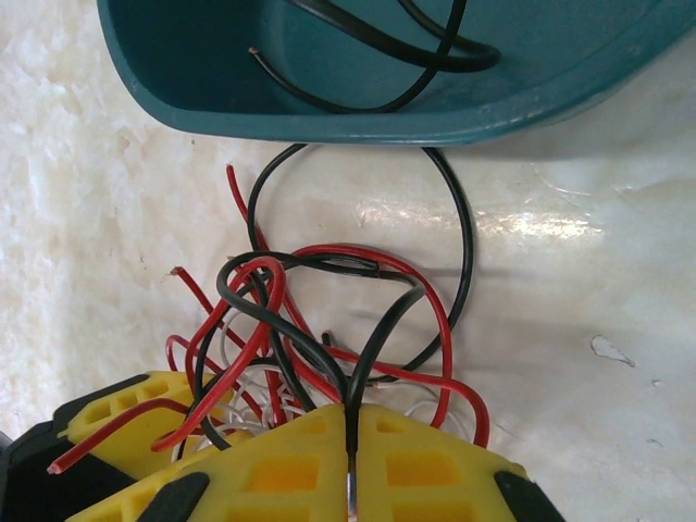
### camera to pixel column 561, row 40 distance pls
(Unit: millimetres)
118 millimetres

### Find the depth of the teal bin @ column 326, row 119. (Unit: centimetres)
8.9 centimetres

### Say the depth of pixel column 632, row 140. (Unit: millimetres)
115 millimetres

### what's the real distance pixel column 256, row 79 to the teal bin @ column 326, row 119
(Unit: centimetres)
9.0 centimetres

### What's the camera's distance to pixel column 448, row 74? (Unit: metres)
0.137 metres

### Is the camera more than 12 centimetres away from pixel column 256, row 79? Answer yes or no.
yes

